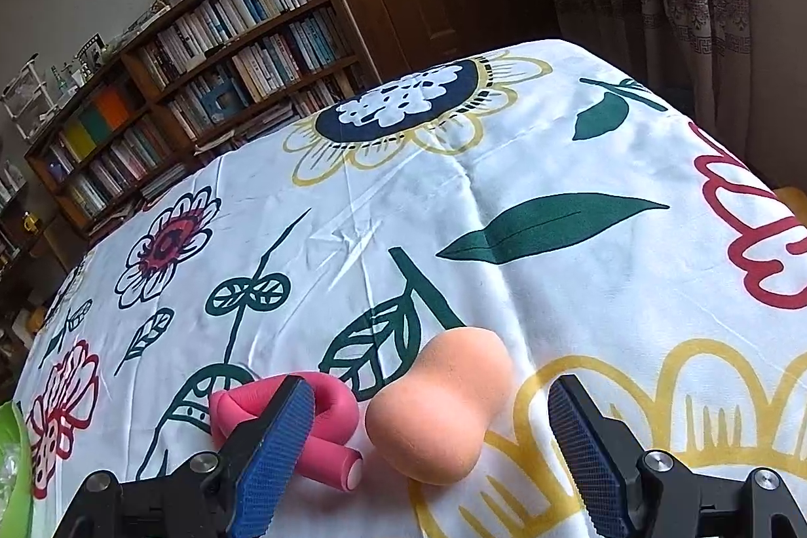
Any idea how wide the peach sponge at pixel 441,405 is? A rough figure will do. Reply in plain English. My estimate is 3 cm.
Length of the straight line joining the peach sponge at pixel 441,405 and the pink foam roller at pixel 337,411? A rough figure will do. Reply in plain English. Roughly 5 cm in a straight line.
